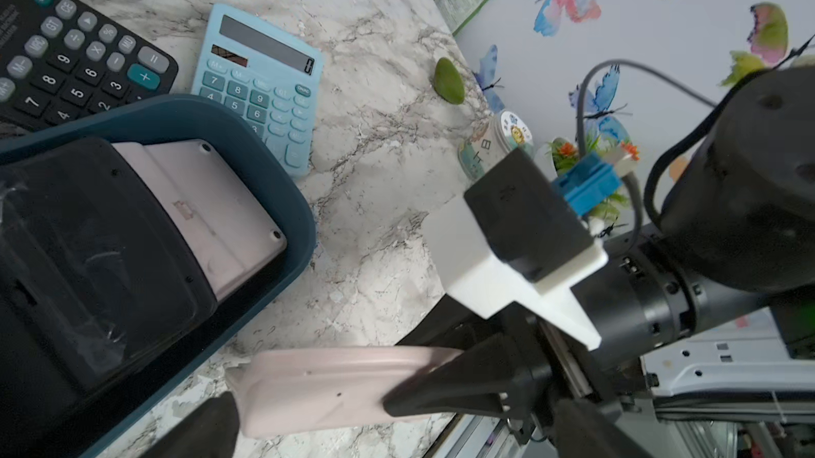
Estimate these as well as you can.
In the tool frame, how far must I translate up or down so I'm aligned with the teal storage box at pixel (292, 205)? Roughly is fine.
4 cm down

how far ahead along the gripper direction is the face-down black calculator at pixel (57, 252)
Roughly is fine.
9 cm

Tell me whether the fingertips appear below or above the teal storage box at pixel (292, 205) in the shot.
below

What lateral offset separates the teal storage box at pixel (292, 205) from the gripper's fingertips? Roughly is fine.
9 cm left

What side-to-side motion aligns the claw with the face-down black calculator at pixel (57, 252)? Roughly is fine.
17 cm left

